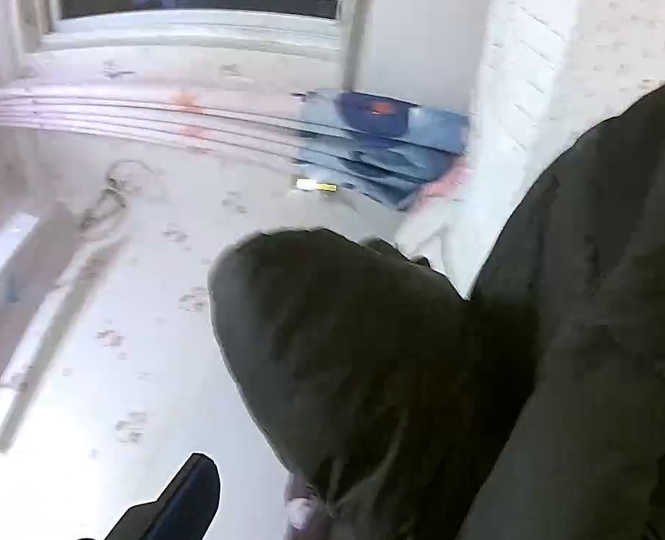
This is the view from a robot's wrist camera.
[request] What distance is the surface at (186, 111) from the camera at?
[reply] 4.6 ft
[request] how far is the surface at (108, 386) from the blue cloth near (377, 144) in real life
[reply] 4.0 ft
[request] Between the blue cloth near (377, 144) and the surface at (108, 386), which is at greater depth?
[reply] the surface at (108, 386)
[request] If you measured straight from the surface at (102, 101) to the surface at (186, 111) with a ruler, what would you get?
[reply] 1.4 ft
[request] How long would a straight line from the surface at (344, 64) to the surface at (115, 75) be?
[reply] 3.0 ft
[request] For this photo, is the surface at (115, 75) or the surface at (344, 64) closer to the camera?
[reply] the surface at (344, 64)
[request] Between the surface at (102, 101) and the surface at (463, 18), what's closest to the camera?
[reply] the surface at (463, 18)
